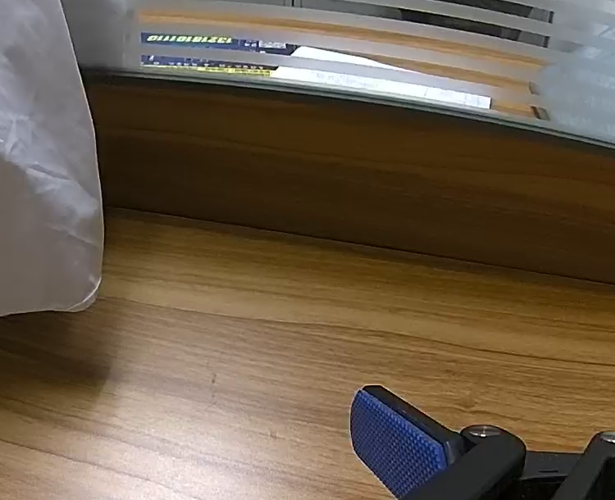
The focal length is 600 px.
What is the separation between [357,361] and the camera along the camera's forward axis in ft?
1.709

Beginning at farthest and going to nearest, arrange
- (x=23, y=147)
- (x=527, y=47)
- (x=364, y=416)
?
1. (x=527, y=47)
2. (x=23, y=147)
3. (x=364, y=416)

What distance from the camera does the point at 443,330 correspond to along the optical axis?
1.854 feet

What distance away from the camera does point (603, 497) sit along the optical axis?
0.094m

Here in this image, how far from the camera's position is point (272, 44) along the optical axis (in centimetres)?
52.2

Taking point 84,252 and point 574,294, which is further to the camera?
point 574,294

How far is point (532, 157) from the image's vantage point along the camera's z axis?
1.819ft

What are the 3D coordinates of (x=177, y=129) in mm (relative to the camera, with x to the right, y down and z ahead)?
(-125, -118, 574)

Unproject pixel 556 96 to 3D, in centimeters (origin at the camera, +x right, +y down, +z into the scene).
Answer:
(23.9, -13.7, 52.0)

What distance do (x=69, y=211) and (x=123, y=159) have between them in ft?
0.715

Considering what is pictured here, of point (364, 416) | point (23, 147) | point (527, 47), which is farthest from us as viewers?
point (527, 47)

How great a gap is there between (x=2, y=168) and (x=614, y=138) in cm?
54.1

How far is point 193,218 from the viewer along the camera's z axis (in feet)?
2.092

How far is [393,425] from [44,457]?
37.3 cm

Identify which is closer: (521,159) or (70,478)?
(70,478)

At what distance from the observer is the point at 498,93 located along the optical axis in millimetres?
527

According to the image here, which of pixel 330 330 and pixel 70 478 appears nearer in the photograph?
pixel 70 478

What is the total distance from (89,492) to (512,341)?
40.3 cm

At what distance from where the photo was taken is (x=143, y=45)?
532 millimetres

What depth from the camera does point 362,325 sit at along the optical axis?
553 mm

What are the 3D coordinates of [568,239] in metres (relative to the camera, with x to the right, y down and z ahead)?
(0.282, -0.010, 0.605)

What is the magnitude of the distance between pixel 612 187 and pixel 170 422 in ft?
1.554

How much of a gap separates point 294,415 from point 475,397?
165 millimetres
